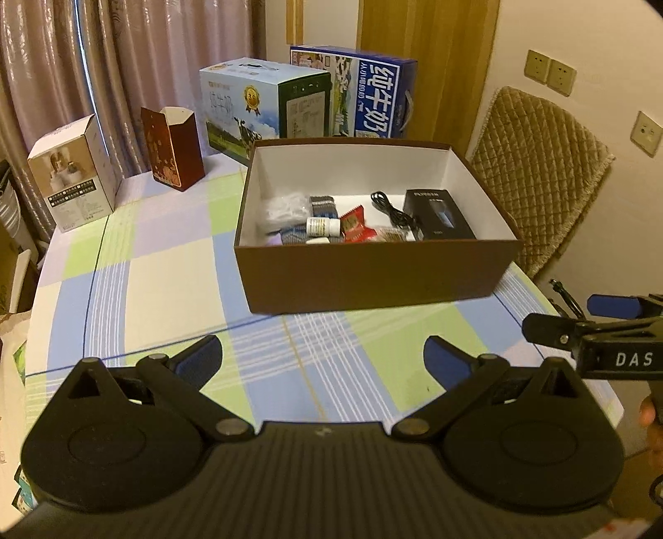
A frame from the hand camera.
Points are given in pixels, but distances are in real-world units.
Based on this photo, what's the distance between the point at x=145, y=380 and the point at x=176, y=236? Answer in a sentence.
From the point at x=145, y=380 to the point at x=176, y=236 it is 44.6 centimetres.
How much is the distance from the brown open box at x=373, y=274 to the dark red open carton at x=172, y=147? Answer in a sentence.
The distance from the brown open box at x=373, y=274 to the dark red open carton at x=172, y=147 is 41.5 centimetres.
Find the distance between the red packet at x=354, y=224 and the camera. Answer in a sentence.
The z-distance from the camera to the red packet at x=354, y=224 is 45.2 centimetres.
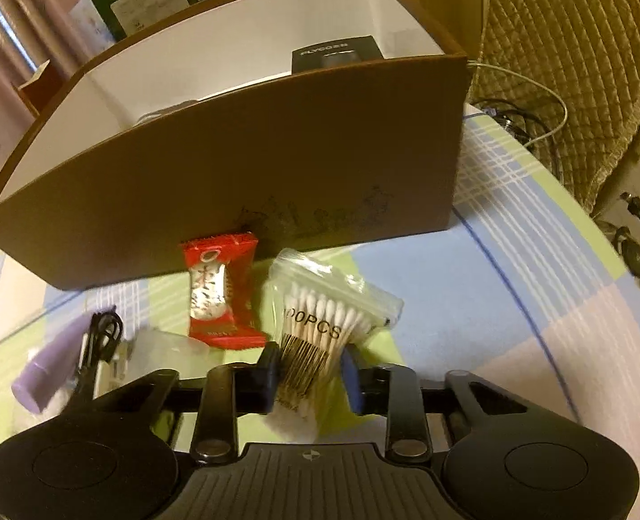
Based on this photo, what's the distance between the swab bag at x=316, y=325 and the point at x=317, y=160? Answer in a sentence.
From the swab bag at x=316, y=325 to the point at x=317, y=160 it is 7.3 centimetres.
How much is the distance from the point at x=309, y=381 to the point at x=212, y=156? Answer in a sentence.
The distance from the point at x=309, y=381 to the point at x=212, y=156 is 10.6 centimetres.
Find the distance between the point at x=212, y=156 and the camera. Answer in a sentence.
The z-distance from the camera to the point at x=212, y=156 is 13.9 centimetres.
